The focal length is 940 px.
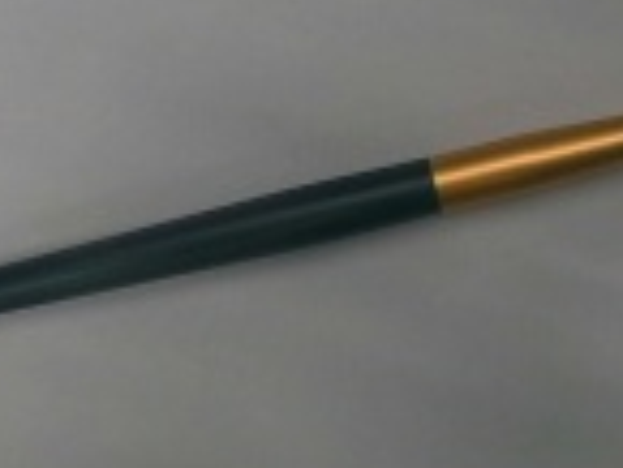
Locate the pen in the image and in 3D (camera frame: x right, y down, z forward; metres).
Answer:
(298, 208), at (-0.002, -0.003, 0.125)

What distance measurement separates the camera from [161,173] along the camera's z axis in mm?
131

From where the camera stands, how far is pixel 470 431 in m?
0.132

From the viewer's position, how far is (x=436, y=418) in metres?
0.132

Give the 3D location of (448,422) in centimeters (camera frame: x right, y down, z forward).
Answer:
(1.9, 2.6, 13.2)

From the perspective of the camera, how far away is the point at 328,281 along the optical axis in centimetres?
13.1

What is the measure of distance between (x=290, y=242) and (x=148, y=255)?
2.0 centimetres

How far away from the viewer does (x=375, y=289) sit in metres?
0.130

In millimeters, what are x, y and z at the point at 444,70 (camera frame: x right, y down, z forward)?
(17, -22, 125)

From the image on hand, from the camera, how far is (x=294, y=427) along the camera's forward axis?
135mm

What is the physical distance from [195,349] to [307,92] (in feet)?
0.131

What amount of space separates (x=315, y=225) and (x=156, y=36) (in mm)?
34

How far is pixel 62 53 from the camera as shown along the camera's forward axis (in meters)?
0.130

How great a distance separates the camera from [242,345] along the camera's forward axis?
13.3 cm
